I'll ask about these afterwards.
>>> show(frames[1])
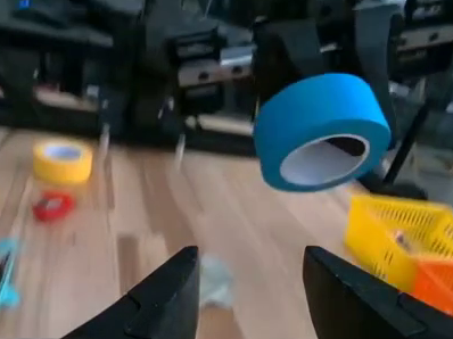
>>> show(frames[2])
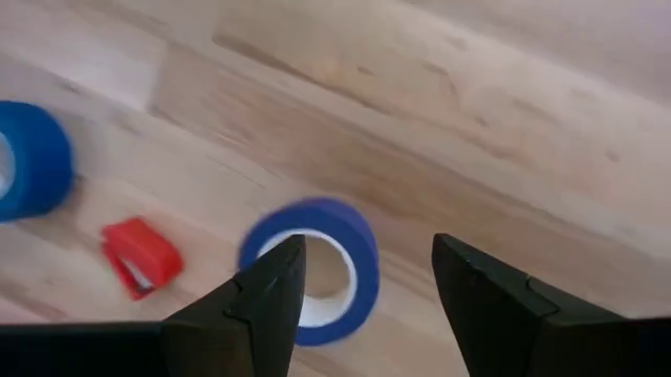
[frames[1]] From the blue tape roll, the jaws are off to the left as seen in the photo.
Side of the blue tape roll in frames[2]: left.
